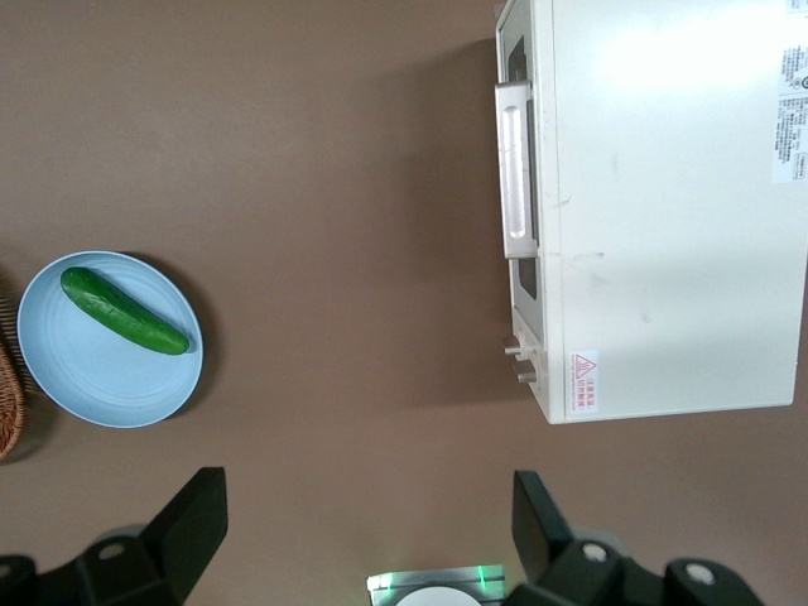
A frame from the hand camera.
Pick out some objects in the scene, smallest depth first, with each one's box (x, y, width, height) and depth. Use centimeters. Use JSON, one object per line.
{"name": "white toaster oven", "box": [496, 0, 312, 423], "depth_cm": 35.1}
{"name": "green cucumber", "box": [61, 268, 128, 87], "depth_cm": 55.2}
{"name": "brown wicker basket", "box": [0, 343, 24, 117], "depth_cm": 59.8}
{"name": "light blue plate", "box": [18, 251, 185, 177], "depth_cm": 60.6}

